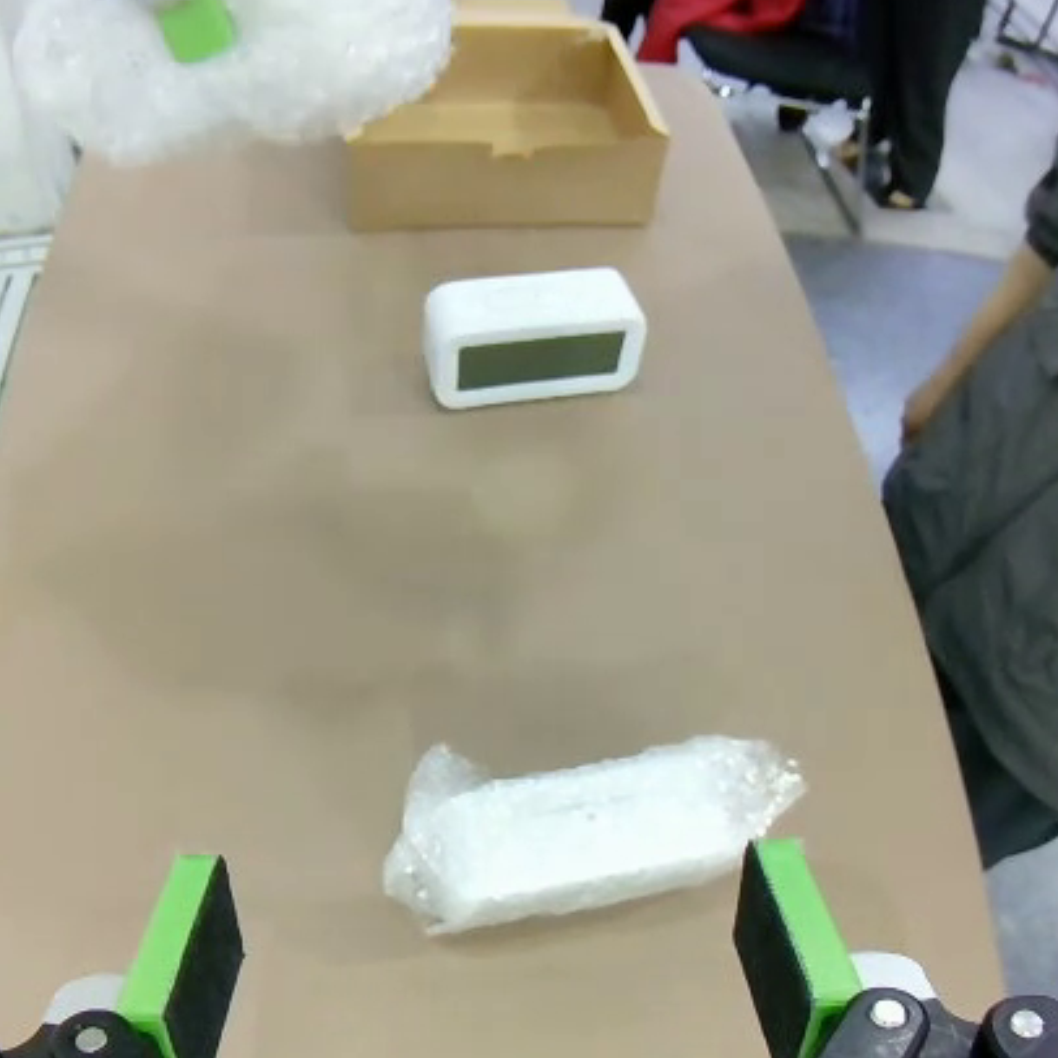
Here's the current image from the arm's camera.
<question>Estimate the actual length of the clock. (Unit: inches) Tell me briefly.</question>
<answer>around 6 inches</answer>
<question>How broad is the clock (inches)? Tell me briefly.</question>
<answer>3 inches or so.</answer>
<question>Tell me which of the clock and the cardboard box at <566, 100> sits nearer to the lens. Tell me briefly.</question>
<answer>The clock sits closer.</answer>
